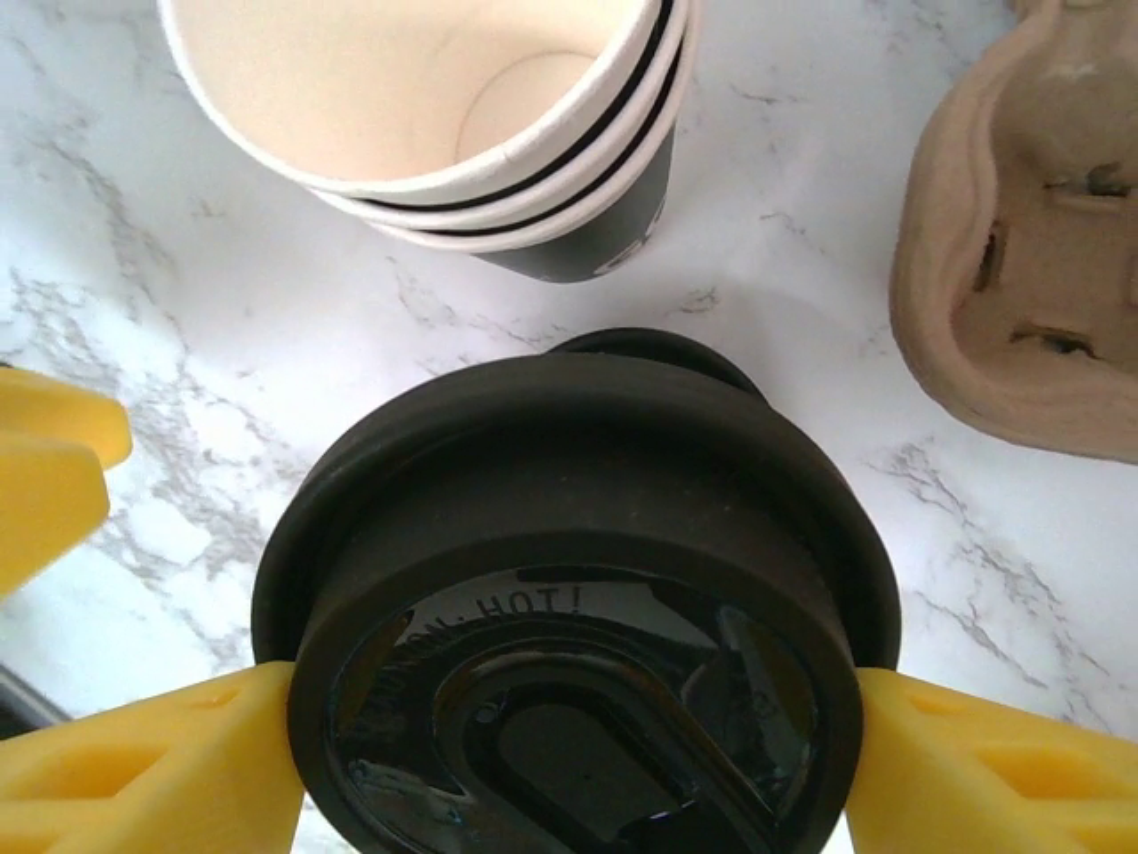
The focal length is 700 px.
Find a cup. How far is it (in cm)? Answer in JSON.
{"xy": [404, 102], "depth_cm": 18.1}
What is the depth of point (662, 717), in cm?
8.1
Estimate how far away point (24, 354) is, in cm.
29.7
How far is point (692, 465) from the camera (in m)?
0.08
